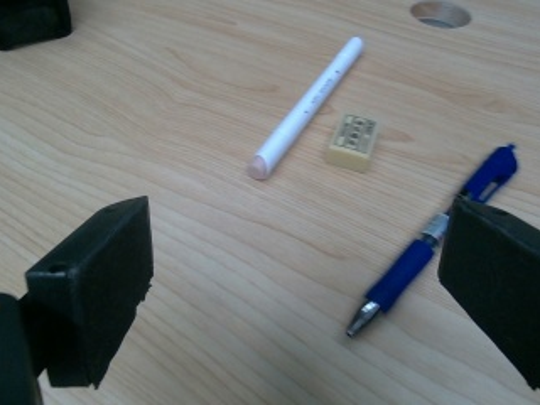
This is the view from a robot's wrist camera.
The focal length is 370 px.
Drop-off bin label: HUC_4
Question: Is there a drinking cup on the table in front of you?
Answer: No, there is no drinking cup on the table.

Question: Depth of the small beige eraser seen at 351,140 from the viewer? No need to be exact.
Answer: 200 mm.

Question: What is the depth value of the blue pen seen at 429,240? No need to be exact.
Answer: 165 mm.

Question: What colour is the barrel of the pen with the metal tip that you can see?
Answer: Dark blue

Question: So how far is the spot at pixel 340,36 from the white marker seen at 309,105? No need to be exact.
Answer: 105 mm.

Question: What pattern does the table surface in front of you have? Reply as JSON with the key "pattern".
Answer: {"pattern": "wood grain"}

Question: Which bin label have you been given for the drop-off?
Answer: HUC_4

